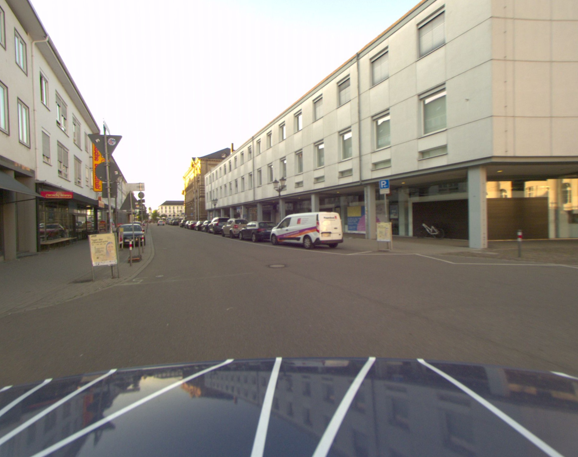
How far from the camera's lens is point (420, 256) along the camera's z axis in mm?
11396

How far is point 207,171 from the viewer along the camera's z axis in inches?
2765

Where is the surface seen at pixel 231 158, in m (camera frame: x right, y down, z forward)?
(-9.10, -11.12, 43.12)

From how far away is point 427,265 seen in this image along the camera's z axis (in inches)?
364

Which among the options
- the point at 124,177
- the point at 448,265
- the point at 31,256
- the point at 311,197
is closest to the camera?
the point at 448,265

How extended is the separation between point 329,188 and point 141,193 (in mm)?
12571

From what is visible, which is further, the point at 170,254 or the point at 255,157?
the point at 255,157

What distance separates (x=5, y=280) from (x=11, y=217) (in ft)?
16.6

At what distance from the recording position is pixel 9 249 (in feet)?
36.9

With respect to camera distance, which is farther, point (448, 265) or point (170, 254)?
point (170, 254)

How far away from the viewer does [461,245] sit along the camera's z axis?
14.2 meters

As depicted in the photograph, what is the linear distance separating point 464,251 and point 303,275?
335 inches

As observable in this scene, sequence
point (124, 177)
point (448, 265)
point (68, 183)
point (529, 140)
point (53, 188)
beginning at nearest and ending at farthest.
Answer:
point (448, 265) < point (529, 140) < point (53, 188) < point (68, 183) < point (124, 177)

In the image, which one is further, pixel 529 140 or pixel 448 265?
pixel 529 140

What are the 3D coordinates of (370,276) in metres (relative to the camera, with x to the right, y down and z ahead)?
(2.14, 1.26, 7.44)

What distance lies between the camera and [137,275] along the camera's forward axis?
8.46 metres

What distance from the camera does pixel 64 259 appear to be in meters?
12.3

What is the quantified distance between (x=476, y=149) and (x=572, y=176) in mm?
7232

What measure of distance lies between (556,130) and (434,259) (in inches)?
283

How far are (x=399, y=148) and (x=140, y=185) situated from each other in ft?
47.1

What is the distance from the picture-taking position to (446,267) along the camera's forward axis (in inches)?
345

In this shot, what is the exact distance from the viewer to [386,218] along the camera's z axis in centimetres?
1977

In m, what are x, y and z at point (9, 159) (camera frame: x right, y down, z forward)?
(-11.64, -2.85, 10.98)
